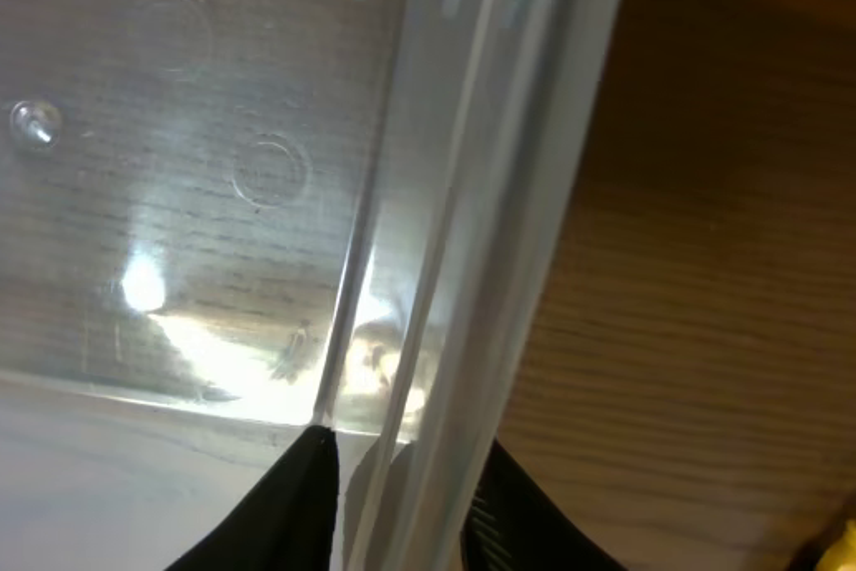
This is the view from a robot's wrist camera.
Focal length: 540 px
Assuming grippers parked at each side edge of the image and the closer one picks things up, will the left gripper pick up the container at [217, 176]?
yes
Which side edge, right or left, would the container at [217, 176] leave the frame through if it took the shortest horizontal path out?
left
